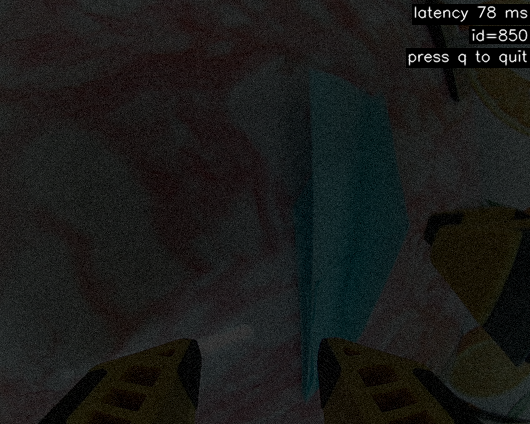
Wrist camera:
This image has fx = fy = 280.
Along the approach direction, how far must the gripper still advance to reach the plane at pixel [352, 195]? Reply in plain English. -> 0.071 metres or so.
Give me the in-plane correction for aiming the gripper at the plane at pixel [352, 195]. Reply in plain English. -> 0.060 metres right and 0.025 metres up to line up with the plane at pixel [352, 195].
